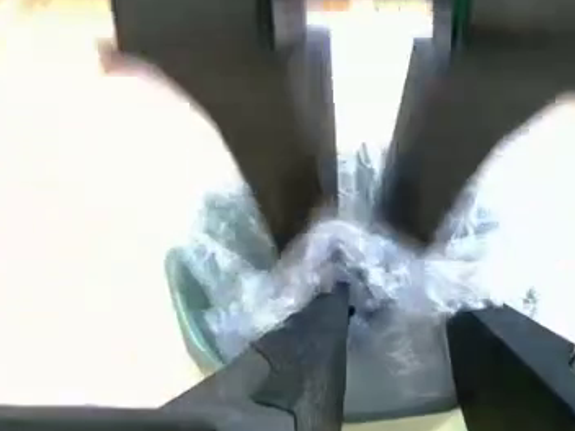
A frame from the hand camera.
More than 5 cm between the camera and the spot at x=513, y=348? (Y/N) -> Y.
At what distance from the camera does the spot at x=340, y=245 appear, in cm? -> About 10.2 cm.
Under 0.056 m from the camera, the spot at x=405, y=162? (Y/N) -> N.
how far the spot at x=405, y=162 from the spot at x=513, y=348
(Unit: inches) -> About 1.4 in.
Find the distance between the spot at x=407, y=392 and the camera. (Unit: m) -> About 0.099 m.
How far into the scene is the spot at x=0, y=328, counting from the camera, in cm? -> About 22.1 cm.
